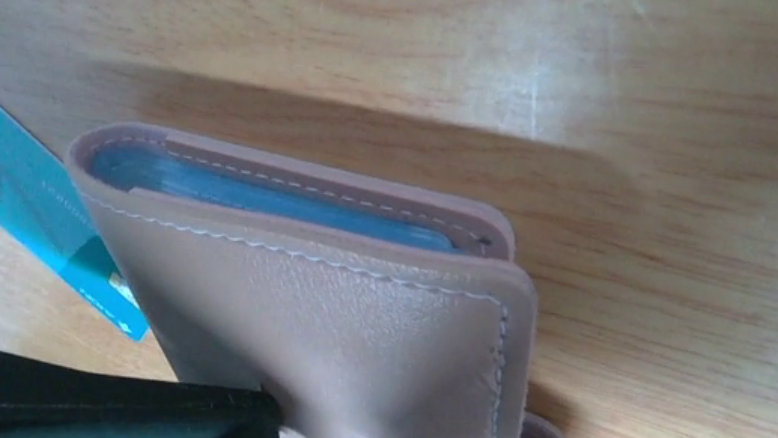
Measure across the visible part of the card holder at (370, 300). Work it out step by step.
Physical size ≈ 7.9 cm
Edge pixels: (120, 267), (560, 433)
Size in the image = √((560 - 120)² + (433 - 267)²) = 470 px
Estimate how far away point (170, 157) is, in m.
0.10
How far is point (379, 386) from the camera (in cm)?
8.6
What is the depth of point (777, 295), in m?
0.06
